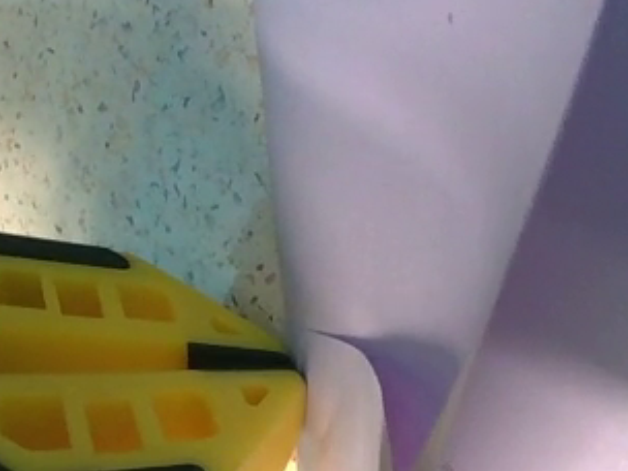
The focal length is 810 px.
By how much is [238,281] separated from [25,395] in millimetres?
54

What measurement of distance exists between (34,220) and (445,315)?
128 millimetres

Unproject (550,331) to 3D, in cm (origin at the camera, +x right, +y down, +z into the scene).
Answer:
(3.5, 1.4, 11.8)

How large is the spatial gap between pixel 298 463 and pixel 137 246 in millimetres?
64

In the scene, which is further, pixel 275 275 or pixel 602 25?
pixel 275 275

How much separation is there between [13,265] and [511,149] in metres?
0.086

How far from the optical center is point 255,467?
0.131m

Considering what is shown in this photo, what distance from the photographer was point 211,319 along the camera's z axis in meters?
0.154

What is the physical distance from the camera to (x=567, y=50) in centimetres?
11.1

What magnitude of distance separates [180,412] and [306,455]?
0.031m

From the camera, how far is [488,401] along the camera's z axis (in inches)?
5.02

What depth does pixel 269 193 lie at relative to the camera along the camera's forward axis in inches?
6.19

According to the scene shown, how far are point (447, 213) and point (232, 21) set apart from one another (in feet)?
0.195

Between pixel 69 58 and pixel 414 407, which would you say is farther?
pixel 69 58

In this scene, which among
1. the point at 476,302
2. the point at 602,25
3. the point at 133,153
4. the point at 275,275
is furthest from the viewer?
the point at 133,153

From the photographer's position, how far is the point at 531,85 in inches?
4.57

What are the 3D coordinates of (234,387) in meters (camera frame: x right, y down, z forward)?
(-0.013, 0.026, 0.141)

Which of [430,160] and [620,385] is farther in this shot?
[430,160]

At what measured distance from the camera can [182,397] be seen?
0.441ft

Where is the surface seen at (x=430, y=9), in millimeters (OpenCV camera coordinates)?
(19, -36, 127)

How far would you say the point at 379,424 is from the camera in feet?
0.470

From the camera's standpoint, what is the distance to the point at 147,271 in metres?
0.158

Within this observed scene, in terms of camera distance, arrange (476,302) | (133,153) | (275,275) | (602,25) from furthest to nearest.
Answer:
(133,153)
(275,275)
(476,302)
(602,25)
